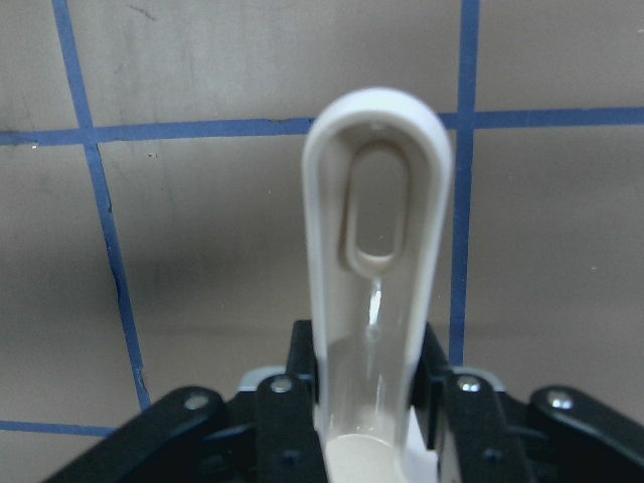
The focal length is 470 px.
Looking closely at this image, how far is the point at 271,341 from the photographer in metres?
0.33

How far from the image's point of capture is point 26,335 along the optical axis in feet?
1.18

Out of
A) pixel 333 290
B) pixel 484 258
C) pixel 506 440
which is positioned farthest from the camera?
pixel 484 258

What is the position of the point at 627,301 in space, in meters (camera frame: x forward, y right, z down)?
(0.293, 0.190, 0.039)

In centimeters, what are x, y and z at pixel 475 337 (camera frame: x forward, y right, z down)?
(31.3, 10.0, 6.6)

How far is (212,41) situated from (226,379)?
0.23 m

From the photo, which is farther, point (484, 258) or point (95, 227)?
point (95, 227)

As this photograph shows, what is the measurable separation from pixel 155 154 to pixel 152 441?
25.3 cm

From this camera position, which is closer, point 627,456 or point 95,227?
point 627,456

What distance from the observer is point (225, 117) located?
0.965ft

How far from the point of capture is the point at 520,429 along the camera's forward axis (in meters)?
0.10

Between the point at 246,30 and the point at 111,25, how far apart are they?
8.6 centimetres

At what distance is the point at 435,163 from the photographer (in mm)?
115

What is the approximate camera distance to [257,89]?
0.29 meters

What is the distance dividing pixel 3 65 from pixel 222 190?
0.545 feet

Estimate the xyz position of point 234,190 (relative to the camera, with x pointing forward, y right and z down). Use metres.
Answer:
(0.307, -0.060, -0.033)

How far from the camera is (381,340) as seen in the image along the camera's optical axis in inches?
5.34

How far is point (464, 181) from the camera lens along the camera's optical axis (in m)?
0.29

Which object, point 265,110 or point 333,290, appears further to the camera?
point 265,110

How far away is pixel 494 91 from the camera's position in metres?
0.27

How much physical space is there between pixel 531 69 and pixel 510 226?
9.3 cm

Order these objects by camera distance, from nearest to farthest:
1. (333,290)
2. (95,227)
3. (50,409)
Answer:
1. (333,290)
2. (95,227)
3. (50,409)

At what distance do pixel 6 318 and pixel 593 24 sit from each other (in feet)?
1.46
